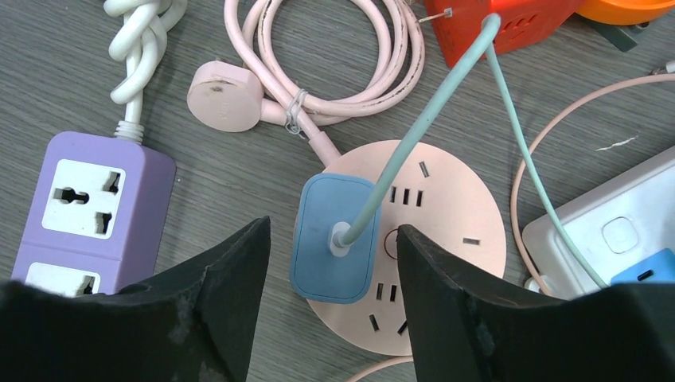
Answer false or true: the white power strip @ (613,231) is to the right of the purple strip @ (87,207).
true
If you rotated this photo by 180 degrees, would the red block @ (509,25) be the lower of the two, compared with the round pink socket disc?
yes
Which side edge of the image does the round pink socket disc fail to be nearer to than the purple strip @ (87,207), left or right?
left
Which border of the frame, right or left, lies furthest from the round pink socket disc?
left
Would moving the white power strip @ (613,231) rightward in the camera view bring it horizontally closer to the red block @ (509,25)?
no
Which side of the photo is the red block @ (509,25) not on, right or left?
left
